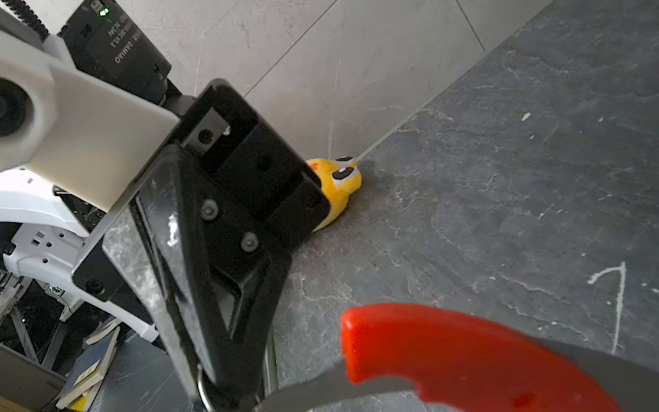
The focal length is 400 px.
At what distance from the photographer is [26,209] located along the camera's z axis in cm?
29.3

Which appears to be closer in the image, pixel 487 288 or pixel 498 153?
pixel 487 288

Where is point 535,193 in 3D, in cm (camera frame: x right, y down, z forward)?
(18.3, -0.8, 44.7)

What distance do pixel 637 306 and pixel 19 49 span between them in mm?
395

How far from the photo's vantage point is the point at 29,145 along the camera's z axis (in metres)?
0.109

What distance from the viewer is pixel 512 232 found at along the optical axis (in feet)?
1.422

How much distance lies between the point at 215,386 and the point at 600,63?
0.527 meters

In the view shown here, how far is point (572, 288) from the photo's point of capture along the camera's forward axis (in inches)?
14.61

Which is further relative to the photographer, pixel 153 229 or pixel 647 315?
pixel 647 315

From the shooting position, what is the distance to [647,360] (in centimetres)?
31.7

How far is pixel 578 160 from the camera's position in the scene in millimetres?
444

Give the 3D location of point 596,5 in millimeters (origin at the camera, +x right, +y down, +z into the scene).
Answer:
(280, -206, 563)

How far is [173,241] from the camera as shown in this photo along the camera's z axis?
11.5 cm

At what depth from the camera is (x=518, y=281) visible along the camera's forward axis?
39.7 centimetres

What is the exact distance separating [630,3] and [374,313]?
556 mm

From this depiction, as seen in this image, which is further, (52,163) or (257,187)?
(257,187)

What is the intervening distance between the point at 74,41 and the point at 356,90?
0.559 meters

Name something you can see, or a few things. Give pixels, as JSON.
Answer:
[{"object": "keyring", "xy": [499, 393]}]
